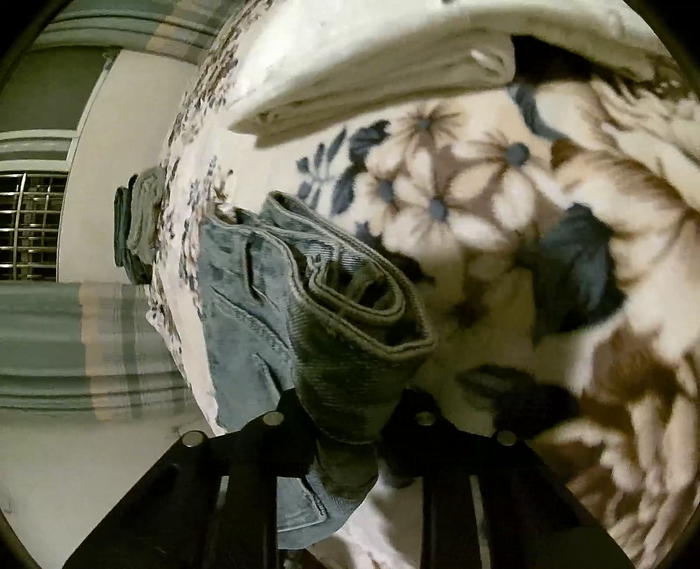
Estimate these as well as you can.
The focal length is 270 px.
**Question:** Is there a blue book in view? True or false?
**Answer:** False.

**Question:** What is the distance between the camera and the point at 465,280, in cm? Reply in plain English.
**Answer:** The camera sees the point at 465,280 at a depth of 10.3 centimetres.

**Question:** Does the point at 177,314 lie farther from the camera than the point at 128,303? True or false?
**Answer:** False.

